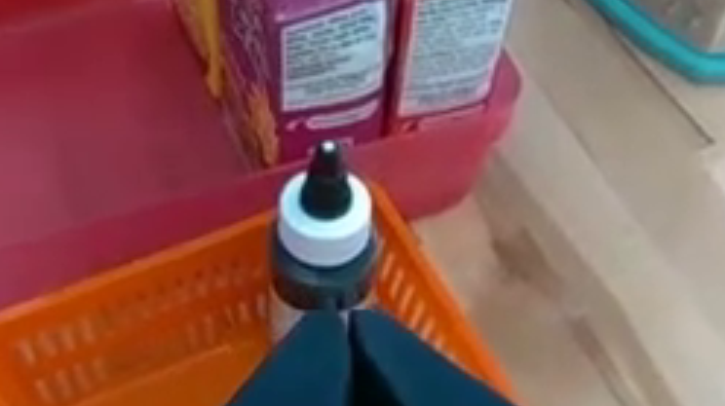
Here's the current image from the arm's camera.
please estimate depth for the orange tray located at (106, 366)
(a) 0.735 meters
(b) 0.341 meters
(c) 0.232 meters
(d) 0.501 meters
b
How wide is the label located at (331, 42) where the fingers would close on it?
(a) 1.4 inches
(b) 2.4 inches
a
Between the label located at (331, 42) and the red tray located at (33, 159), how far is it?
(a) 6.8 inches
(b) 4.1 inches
a
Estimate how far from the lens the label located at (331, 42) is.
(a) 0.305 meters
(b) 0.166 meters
a
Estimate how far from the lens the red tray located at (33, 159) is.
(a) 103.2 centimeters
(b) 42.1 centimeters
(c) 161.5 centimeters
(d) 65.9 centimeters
b
